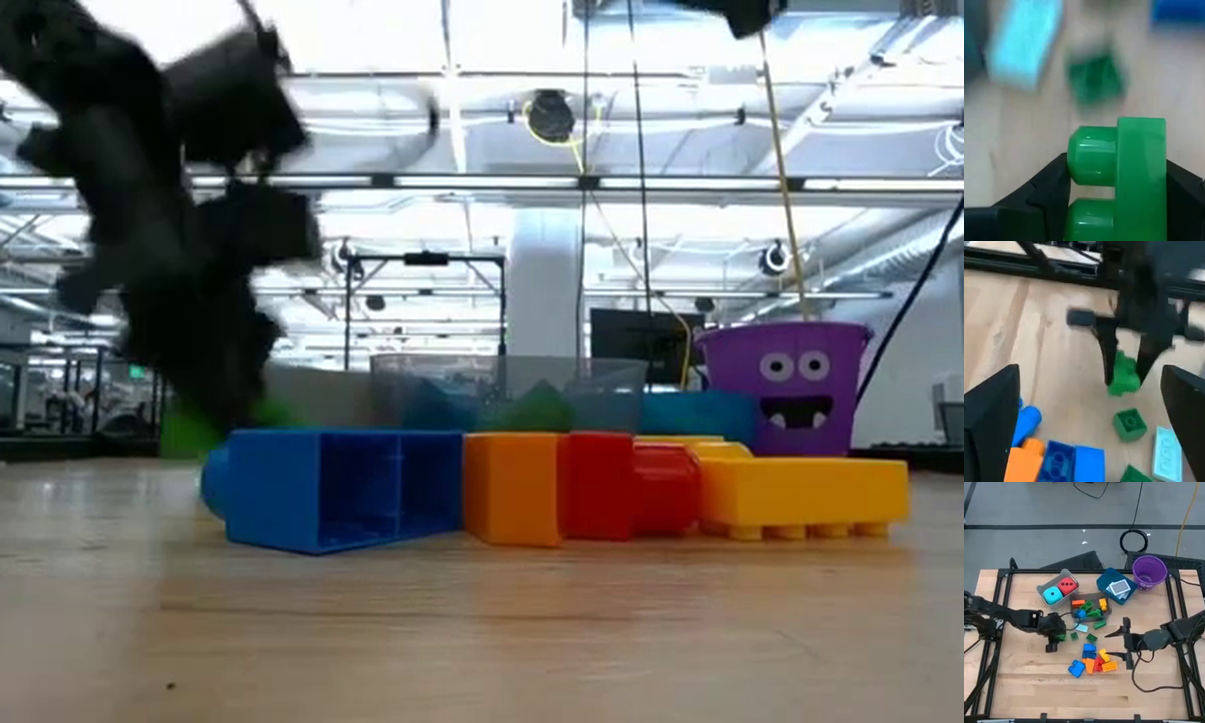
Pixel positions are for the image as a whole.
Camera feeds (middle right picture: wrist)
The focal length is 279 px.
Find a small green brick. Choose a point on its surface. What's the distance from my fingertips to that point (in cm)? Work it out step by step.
Where the fingertips would meet: pixel (1093, 375), depth ≈ 10.9 cm
Small green brick: pixel (1129, 423), depth ≈ 35.8 cm
Forward = object depth - fingertip depth = 35.8 - 10.9 = 24.9 cm
Right of the fingertips ≈ 7.1 cm
Down from the fingertips ≈ 10.4 cm
Straight-line distance = √(forward² + right² + down²) = √(24.9² + 7.1² + 10.4²) = 27.9 cm
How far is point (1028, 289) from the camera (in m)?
0.589
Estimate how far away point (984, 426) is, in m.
0.070
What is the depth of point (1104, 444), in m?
0.344
